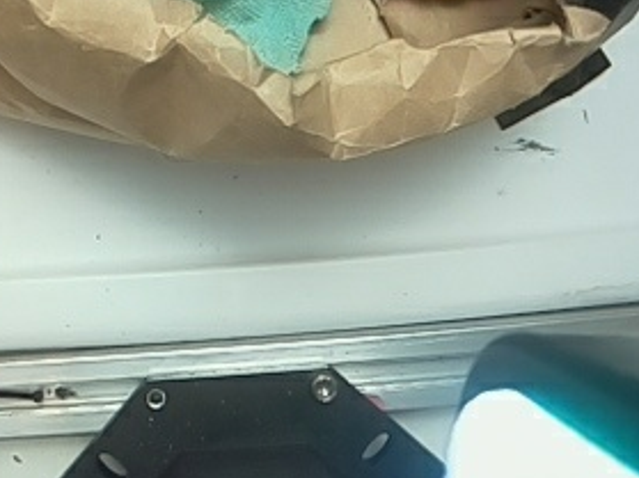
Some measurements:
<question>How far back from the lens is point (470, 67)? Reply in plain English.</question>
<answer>Point (470, 67) lies at roughly 8.4 in from the camera.</answer>
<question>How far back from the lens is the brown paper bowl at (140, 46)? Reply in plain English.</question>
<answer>The brown paper bowl at (140, 46) lies at roughly 7.3 in from the camera.</answer>
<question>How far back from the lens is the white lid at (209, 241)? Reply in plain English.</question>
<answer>The white lid at (209, 241) lies at roughly 11.7 in from the camera.</answer>
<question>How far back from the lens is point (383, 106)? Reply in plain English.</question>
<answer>Point (383, 106) lies at roughly 8.3 in from the camera.</answer>
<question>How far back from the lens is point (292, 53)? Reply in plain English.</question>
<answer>Point (292, 53) lies at roughly 10.9 in from the camera.</answer>
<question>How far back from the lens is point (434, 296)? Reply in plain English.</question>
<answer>Point (434, 296) lies at roughly 12.4 in from the camera.</answer>
